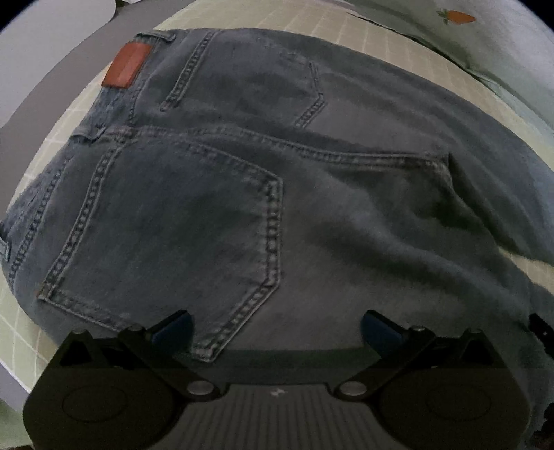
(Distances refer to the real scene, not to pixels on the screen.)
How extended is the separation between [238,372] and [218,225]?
0.091 meters

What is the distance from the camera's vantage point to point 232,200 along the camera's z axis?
157 millimetres

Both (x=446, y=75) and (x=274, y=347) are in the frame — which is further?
(x=446, y=75)

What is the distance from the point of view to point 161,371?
0.065m

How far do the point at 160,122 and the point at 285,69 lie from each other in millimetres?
132

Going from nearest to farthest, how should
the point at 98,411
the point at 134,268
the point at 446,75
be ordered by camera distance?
the point at 98,411 → the point at 134,268 → the point at 446,75

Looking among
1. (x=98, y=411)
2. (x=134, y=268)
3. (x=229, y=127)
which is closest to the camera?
(x=98, y=411)

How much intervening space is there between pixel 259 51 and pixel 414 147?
0.600 ft

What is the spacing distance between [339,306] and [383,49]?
1.348ft

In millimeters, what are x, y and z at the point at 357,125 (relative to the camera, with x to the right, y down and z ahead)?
(69, -110, 198)

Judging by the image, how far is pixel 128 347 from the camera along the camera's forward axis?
77 mm

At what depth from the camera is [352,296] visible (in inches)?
6.10

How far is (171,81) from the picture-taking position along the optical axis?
185 mm

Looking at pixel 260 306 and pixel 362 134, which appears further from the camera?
pixel 362 134

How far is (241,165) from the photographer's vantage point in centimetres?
16.0

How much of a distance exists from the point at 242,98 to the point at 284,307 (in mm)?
173

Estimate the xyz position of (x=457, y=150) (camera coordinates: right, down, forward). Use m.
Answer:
(0.191, -0.107, 0.209)

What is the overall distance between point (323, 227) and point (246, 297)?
65 mm

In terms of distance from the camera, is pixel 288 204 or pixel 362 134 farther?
pixel 362 134

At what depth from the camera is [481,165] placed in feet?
0.709

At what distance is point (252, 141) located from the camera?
0.553 feet

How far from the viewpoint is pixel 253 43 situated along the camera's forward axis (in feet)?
0.679

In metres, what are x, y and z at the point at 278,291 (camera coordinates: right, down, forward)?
(0.000, 0.025, 0.151)
